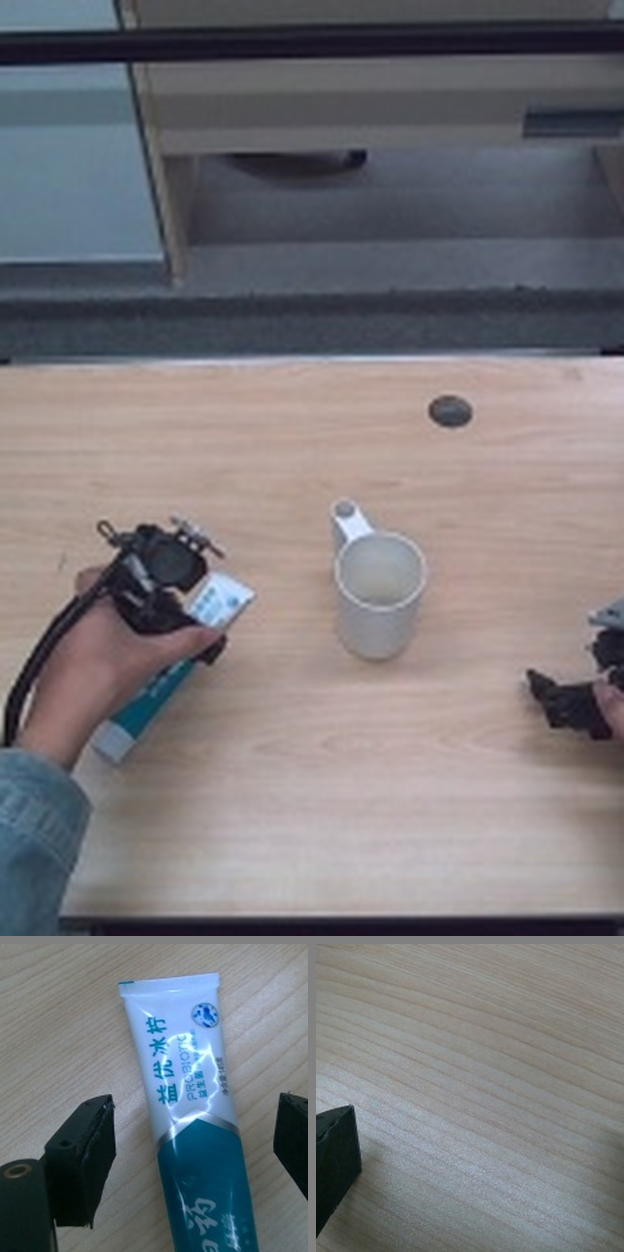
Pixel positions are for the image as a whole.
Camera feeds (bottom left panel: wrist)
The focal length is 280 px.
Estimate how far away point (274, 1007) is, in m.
0.132
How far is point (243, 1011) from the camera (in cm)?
13.3
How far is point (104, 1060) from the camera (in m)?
0.136
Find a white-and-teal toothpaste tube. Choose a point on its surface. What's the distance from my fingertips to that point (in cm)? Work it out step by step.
Where the fingertips would meet: at (190, 1116), depth: about 11.4 cm
White-and-teal toothpaste tube: at (190, 1111), depth: about 11.3 cm
Forward = object depth - fingertip depth = 11.3 - 11.4 = -0.1 cm
Right of the fingertips: about 0.0 cm
Down from the fingertips: about -0.2 cm
Distance = sqrt(forward^2 + right^2 + down^2) = sqrt((-0.1)^2 + 0.0^2 + (-0.2)^2) = 0.2 cm
